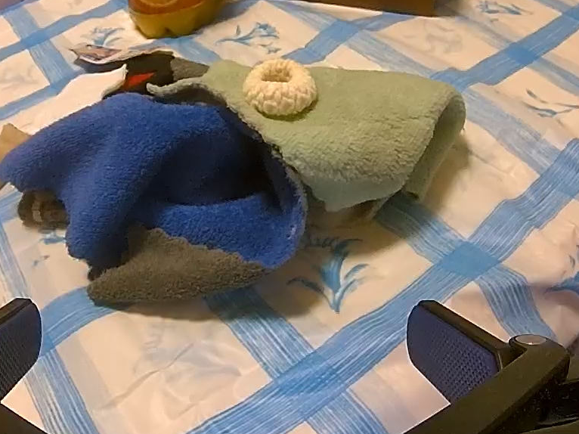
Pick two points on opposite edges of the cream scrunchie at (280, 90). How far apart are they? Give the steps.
Actual size ≈ 4.1 cm
Edge pixels: (242, 89), (317, 89)
Apparent size = 317 - 242 = 75 px
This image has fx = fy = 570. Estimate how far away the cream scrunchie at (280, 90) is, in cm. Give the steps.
Depth = focal length · actual size / apparent size = 570 · 4.1 / 75 = 31.2 cm
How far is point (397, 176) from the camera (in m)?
0.288
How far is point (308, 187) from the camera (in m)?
0.285
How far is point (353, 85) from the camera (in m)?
0.320
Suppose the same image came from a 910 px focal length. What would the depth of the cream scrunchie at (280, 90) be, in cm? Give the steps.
Depth = focal length · actual size / apparent size = 910 · 4.1 / 75 = 49.7 cm
